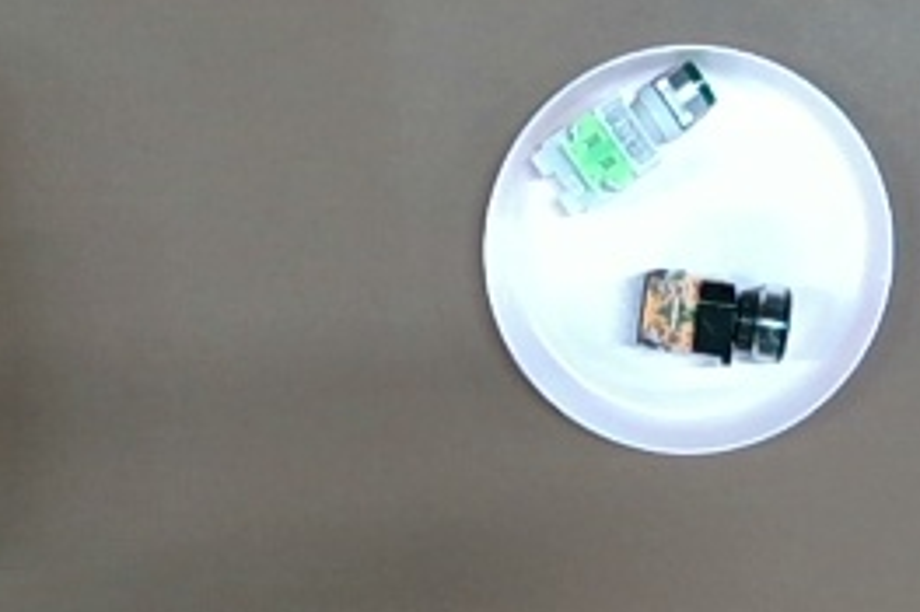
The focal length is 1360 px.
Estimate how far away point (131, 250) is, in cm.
63.5
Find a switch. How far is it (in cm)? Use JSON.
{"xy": [708, 319], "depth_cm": 61.0}
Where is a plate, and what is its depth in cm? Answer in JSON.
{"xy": [792, 183], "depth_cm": 61.9}
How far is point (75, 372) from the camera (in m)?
0.64
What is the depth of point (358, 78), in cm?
62.1
